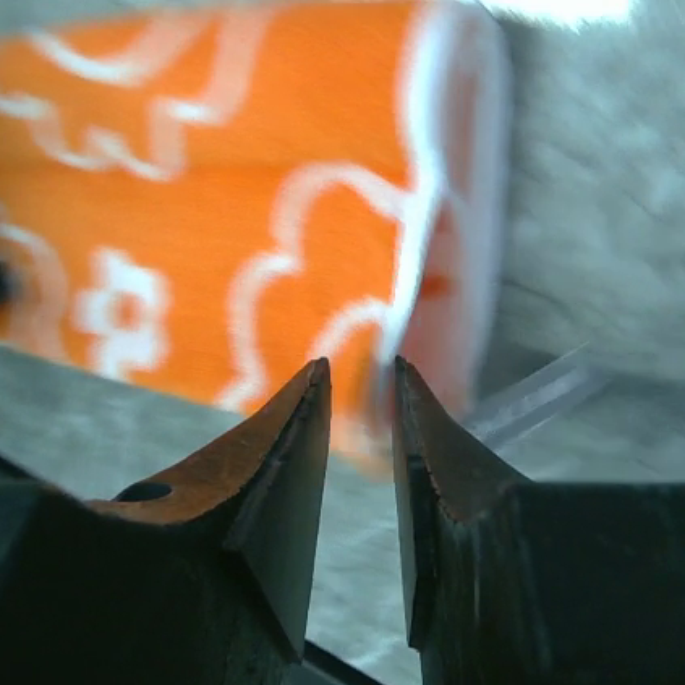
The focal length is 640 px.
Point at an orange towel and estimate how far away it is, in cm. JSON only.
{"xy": [227, 195], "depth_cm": 19.0}
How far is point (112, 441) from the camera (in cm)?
29.0
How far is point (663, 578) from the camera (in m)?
0.031
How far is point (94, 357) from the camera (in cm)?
24.2
